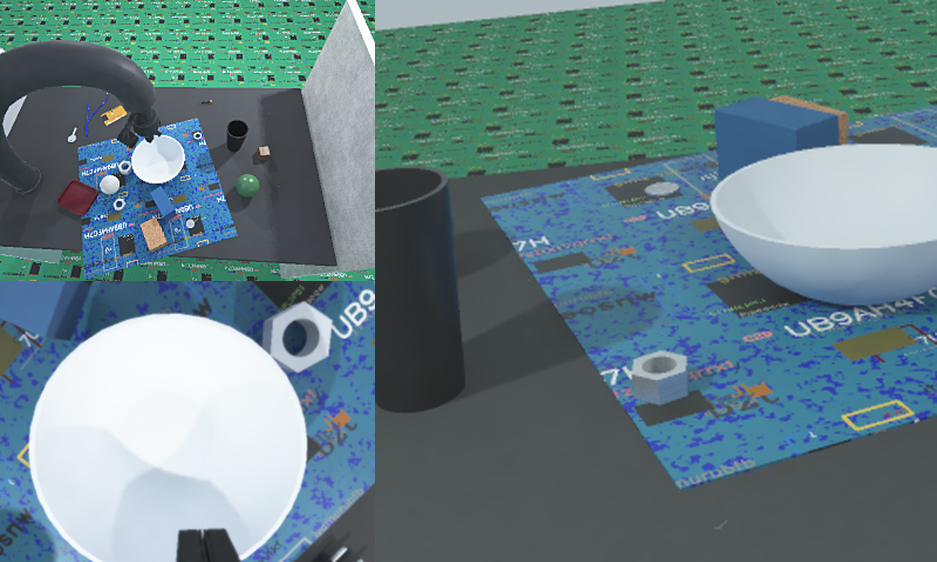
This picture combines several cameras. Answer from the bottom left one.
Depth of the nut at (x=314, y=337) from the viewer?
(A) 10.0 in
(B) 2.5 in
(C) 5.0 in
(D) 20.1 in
A
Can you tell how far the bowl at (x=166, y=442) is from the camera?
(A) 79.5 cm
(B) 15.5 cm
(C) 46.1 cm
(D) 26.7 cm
D
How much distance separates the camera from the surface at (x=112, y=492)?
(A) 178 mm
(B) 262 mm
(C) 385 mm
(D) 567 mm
B
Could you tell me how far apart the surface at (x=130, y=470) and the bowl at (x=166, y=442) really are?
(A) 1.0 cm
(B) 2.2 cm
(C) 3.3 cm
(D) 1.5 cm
C
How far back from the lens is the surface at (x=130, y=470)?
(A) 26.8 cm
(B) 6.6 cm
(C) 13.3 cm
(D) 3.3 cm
A
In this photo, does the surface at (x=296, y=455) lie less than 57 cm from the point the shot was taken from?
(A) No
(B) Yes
B
